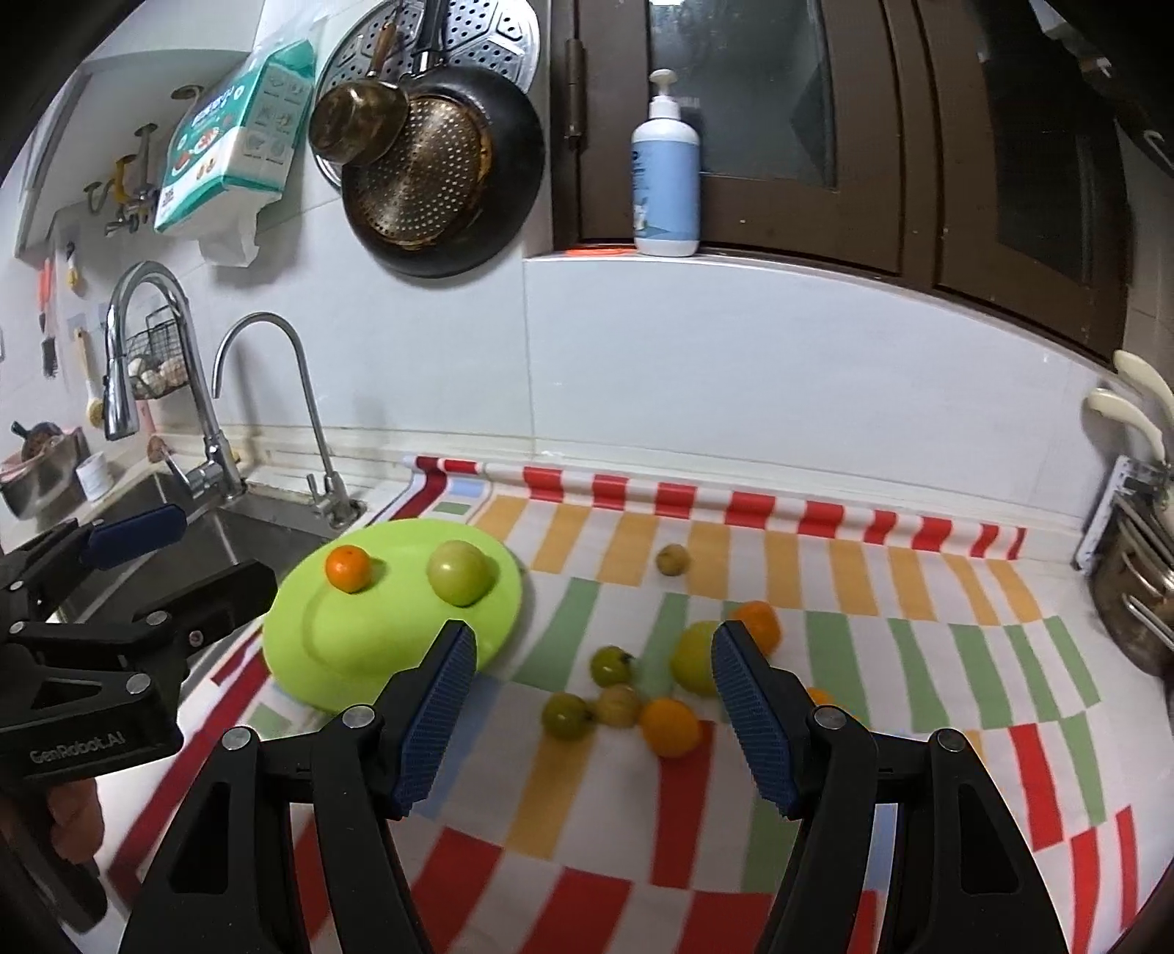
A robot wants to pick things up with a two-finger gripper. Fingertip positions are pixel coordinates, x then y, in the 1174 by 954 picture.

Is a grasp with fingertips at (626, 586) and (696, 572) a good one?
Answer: No

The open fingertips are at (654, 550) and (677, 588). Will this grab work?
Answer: Yes

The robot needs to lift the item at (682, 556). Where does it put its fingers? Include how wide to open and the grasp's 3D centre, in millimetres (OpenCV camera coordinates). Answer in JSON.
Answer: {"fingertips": [[636, 574], [703, 560]], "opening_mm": 61, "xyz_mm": [65, 52, 375]}

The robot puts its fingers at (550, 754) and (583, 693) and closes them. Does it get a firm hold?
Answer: Yes

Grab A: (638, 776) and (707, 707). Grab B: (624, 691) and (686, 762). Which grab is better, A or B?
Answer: A

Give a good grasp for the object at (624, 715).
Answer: [[599, 756], [682, 693]]

